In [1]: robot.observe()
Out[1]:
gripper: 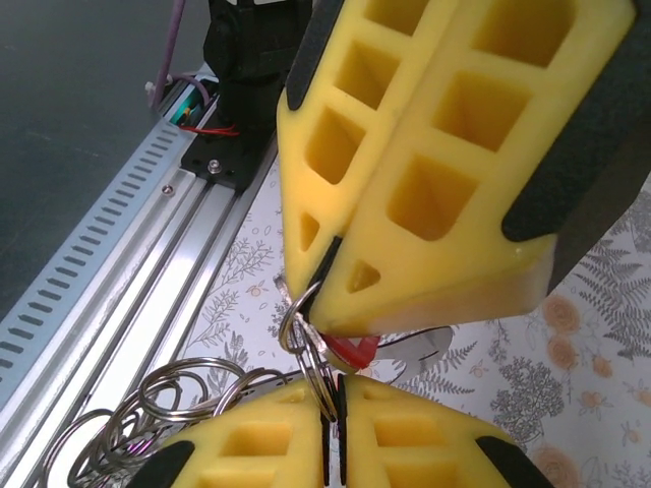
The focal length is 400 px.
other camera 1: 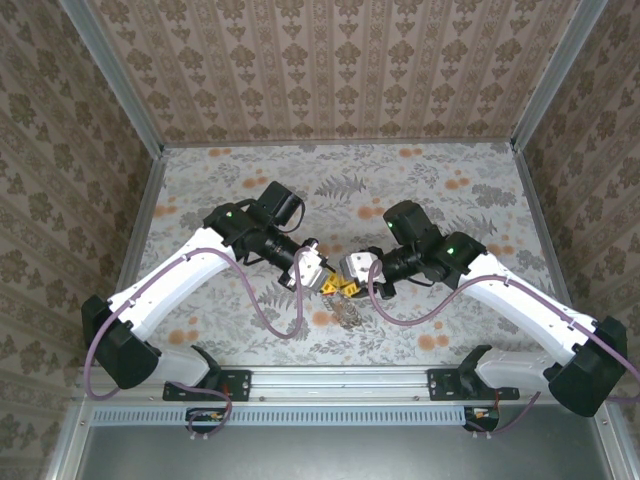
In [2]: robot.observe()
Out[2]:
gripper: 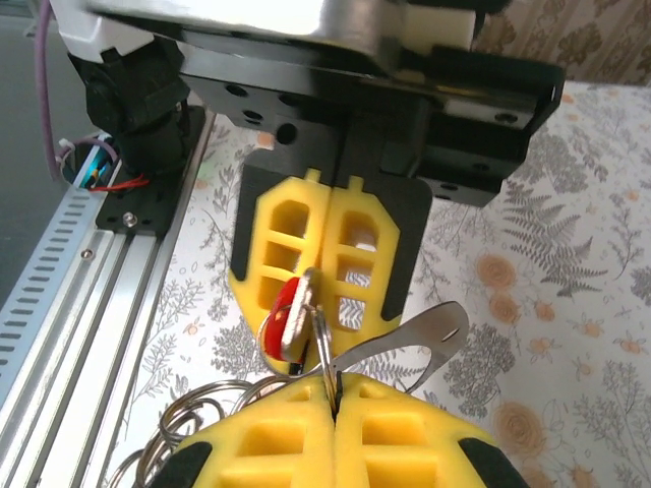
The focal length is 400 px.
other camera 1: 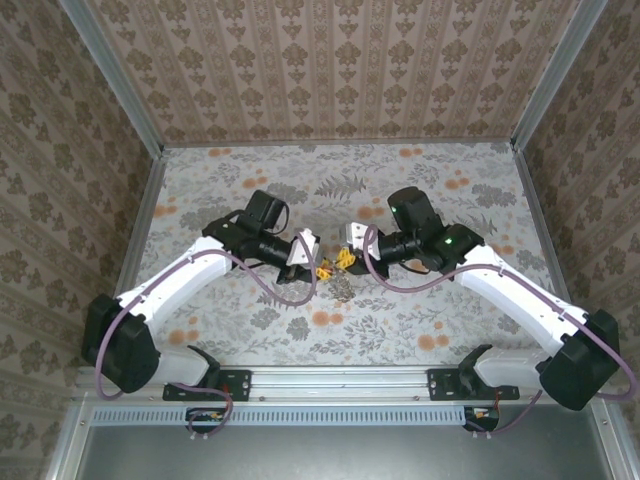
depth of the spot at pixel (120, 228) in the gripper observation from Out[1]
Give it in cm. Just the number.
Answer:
35.3
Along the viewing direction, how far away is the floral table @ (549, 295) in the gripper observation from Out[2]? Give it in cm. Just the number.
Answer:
38.6
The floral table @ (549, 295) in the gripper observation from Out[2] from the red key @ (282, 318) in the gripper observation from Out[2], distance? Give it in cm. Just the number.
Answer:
36.8
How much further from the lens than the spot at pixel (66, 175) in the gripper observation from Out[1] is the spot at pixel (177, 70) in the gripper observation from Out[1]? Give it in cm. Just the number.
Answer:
10.2
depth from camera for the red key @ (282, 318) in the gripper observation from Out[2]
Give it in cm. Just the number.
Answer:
9.9
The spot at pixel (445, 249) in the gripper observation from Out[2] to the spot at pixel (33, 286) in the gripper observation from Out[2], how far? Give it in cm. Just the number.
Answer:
39.4
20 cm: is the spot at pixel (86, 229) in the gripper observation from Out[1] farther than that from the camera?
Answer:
yes
